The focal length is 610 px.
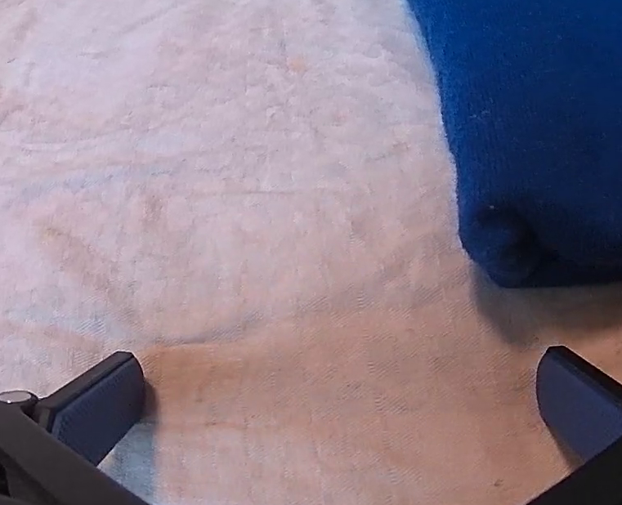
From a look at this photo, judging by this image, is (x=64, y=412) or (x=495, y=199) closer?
(x=64, y=412)

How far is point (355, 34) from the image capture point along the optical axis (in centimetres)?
27.0

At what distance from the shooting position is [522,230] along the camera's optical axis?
0.158m

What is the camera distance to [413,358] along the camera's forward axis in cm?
16.9

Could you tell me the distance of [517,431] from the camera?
0.152m

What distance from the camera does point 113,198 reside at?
211mm

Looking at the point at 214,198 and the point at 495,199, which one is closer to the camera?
the point at 495,199

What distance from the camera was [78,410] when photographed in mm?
110

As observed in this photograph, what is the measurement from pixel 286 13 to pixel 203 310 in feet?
0.561

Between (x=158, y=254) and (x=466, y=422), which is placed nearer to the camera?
(x=466, y=422)

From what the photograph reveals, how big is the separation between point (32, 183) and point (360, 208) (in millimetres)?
125

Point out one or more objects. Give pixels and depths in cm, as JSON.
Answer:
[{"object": "pale pink fleecy bedspread", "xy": [62, 94], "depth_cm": 25.1}]

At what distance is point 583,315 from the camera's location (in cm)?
17.2

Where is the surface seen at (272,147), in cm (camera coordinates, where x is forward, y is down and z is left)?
(22.4, -3.9, 1.4)

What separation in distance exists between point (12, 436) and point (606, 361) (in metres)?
0.153

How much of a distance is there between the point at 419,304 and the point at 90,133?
0.148 metres

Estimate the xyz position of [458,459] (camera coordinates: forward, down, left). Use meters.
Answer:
(0.149, 0.054, -0.038)

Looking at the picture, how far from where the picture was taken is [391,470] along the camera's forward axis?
14.9cm
